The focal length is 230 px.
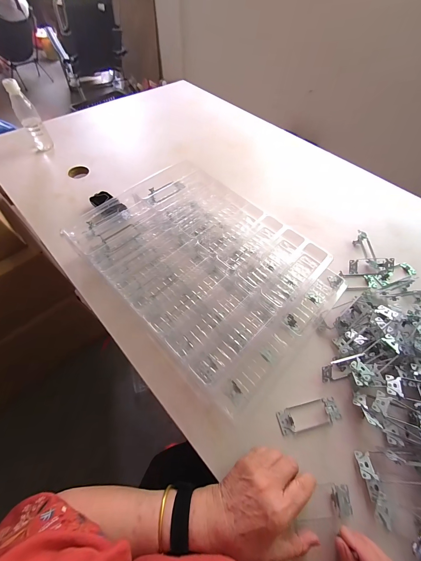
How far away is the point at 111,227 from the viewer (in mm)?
475

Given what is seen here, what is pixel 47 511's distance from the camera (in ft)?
0.85

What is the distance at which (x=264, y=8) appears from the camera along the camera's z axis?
1189mm

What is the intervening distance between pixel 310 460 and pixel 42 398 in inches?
49.64

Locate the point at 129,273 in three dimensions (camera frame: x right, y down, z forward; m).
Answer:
(-0.158, -0.015, 0.444)

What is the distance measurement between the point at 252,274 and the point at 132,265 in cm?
23.7

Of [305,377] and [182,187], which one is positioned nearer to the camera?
[305,377]

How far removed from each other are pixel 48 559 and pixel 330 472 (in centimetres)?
34.7

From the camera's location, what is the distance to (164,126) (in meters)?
0.88

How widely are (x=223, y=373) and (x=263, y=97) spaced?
5.894 ft

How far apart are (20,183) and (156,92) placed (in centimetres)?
69.1

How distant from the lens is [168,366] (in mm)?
391

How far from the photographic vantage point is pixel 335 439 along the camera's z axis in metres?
0.35

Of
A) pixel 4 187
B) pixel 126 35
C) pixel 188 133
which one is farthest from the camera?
pixel 126 35

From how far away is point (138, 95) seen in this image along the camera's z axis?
94.5cm

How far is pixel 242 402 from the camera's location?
0.35 metres

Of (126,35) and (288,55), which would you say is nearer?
(288,55)

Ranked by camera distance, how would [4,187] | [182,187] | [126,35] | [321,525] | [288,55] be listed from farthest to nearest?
[126,35], [288,55], [4,187], [182,187], [321,525]

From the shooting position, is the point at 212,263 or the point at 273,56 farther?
the point at 273,56

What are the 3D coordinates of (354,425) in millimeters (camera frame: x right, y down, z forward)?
(234, 236, 368)

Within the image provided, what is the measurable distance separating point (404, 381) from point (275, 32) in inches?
68.16

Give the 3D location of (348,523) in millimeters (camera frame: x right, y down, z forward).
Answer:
(185, 326, 304)

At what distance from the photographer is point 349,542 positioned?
271mm
